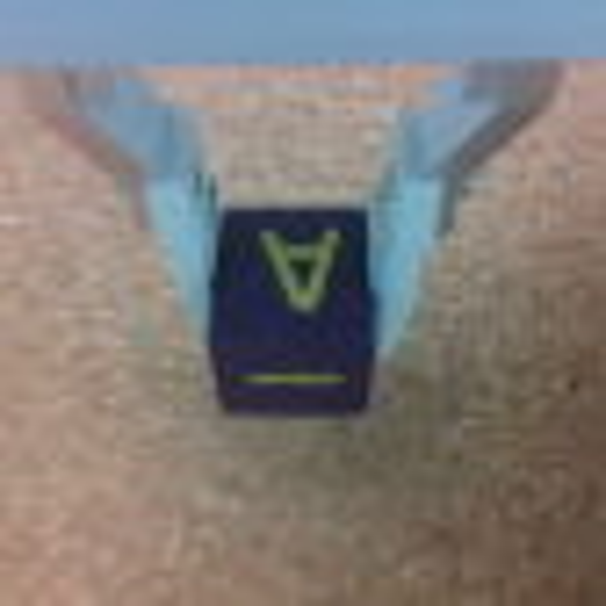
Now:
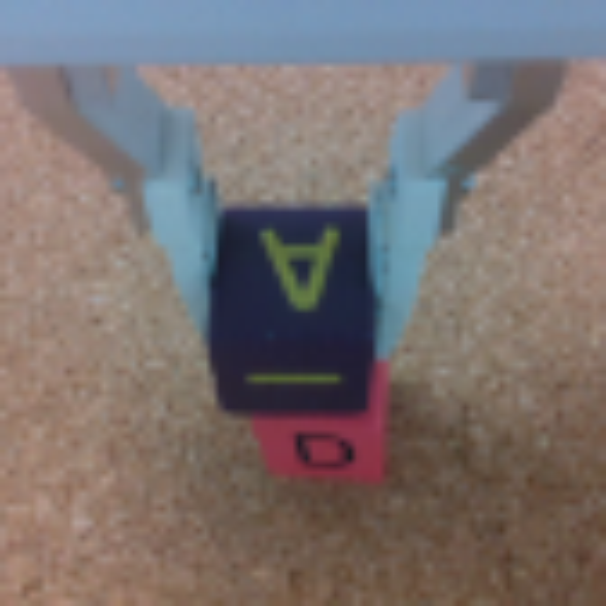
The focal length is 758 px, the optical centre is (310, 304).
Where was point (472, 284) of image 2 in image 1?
[40, 497]
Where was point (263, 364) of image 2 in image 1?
moved
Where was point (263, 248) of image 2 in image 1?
moved
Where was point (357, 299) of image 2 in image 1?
moved
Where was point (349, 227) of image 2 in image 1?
moved
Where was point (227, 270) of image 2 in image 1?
moved
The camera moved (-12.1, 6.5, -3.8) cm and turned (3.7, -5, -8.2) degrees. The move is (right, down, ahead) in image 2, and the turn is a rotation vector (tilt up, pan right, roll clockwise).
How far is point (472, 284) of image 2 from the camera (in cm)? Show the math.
Match in image 1: (40, 497)
Lens distortion: small
With the camera's turn undone = (40, 497) rotated by (-3.7, 5, 8.2) degrees = (81, 508)
Shift in x = 81 - 472 = -391 px
Pixels from centre = 81 - 310 = -229 px
Depth = (focal length * move right - pixels from centre * move ahead) / shift = (758 * (-12.1) - (-229) * (-3.8)) / (-391) = (-9171.8 - 870.2) / (-391) = -10042 / (-391) = 25.7 cm
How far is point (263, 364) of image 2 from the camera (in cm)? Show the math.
Match in image 1: it moved, so can't triangulate
Depth by eye ~ 16.8 cm
